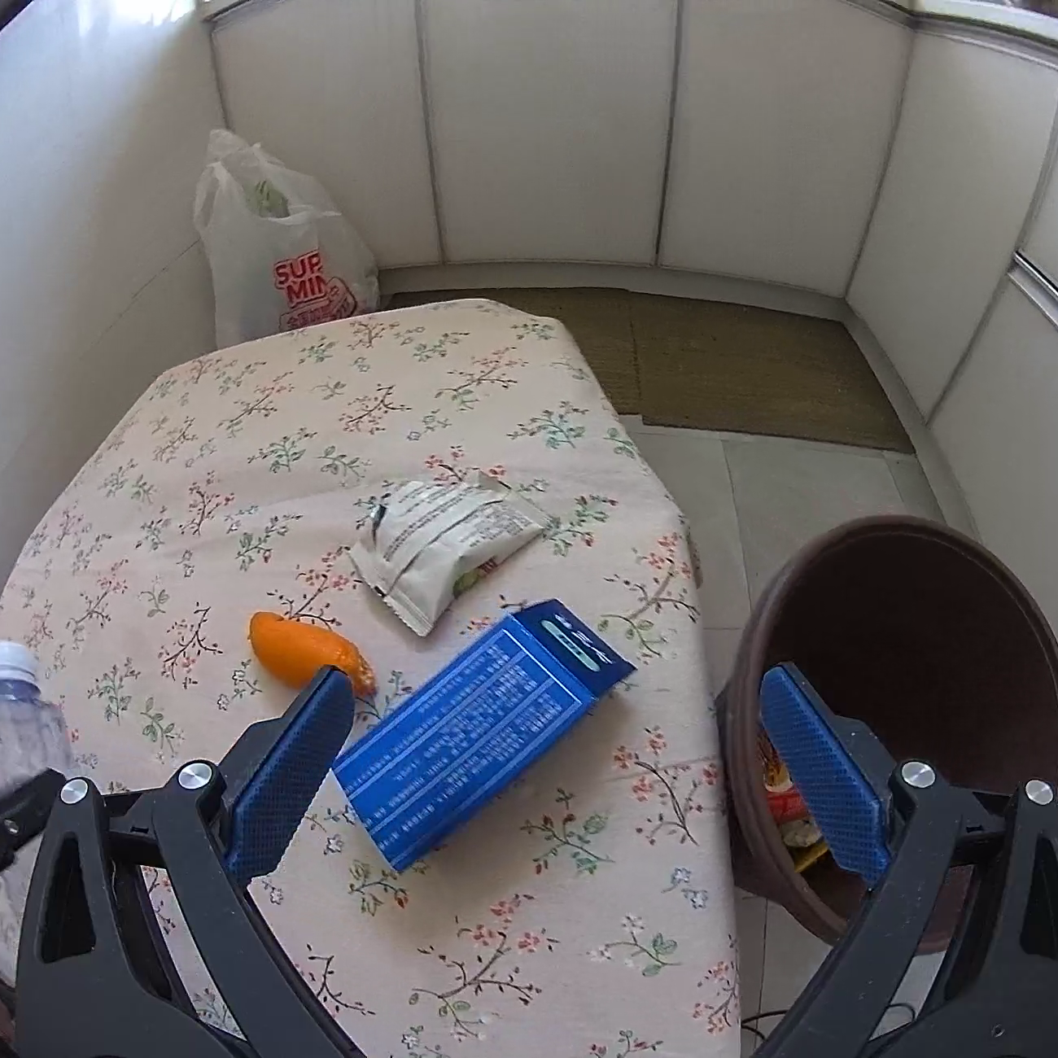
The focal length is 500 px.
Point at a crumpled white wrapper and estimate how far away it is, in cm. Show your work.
Position in the image: (447, 537)
Edges: (374, 591), (493, 487)
Apparent size = √((493 − 374)² + (591 − 487)²) = 158 px
Physical size ≈ 9.2 cm
Depth = focal length × physical size / apparent size = 500 × 9.2 / 158 = 29.1 cm
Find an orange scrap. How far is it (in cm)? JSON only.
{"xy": [308, 648], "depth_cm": 22.2}
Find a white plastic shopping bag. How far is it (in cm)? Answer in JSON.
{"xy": [276, 260], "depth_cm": 62.3}
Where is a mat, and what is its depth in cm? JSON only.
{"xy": [723, 366], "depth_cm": 79.3}
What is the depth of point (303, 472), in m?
0.32
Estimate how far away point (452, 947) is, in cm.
16.3
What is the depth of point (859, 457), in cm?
68.4
